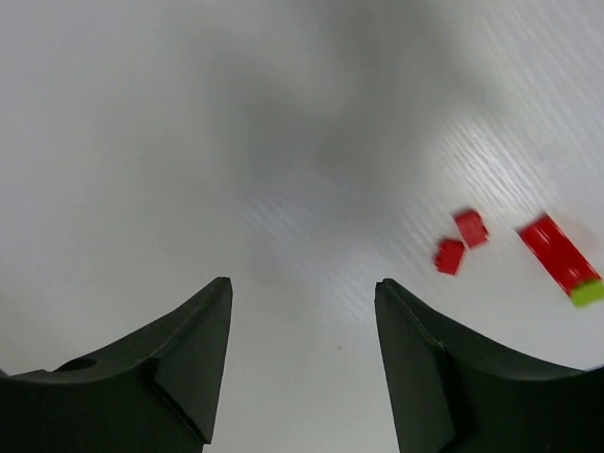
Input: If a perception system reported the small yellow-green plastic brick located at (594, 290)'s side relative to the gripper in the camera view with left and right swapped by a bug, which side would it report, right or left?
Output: left
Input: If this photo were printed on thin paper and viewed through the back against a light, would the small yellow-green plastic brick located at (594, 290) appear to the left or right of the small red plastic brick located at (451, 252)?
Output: left
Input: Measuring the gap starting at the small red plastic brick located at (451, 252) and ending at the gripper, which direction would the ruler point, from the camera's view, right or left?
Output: left
